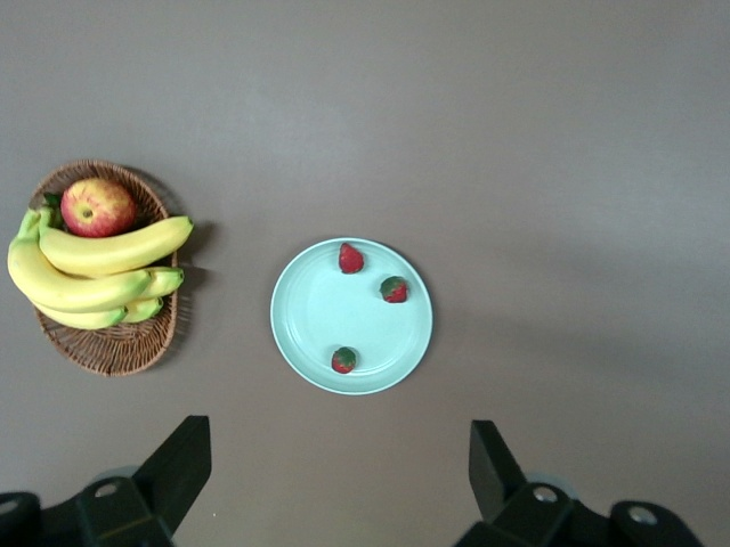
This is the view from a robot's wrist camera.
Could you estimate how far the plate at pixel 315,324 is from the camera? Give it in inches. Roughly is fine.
That's 22 inches.

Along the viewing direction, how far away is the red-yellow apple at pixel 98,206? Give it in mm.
The camera is 501 millimetres from the red-yellow apple at pixel 98,206.

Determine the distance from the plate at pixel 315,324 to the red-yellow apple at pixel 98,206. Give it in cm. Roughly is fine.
Around 29 centimetres, point to point.

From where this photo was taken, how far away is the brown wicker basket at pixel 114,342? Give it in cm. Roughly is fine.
Somewhere near 60 centimetres.

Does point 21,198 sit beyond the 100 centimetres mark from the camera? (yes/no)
No.

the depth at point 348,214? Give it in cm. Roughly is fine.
54 centimetres or so.

